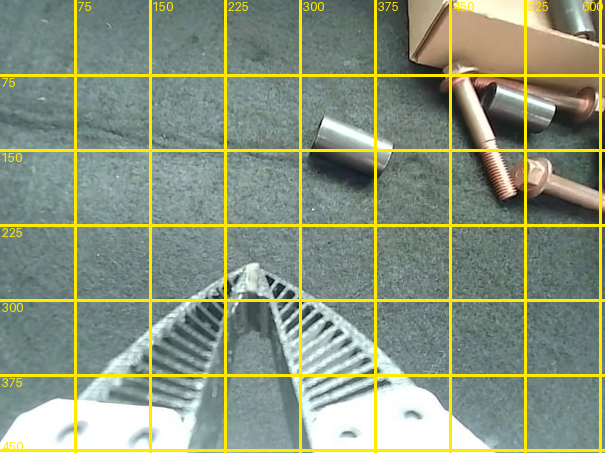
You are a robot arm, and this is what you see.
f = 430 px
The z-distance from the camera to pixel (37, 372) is 0.14 m.
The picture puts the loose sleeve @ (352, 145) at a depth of 0.18 m.
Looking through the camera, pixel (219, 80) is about 0.20 m away.
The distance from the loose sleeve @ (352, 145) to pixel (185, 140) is 0.07 m.
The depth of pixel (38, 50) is 0.18 m.
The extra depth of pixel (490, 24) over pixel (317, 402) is 0.12 m.
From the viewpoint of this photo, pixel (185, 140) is 0.18 m away.
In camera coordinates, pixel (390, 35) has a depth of 0.23 m.
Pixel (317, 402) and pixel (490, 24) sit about 0.19 m from each other.
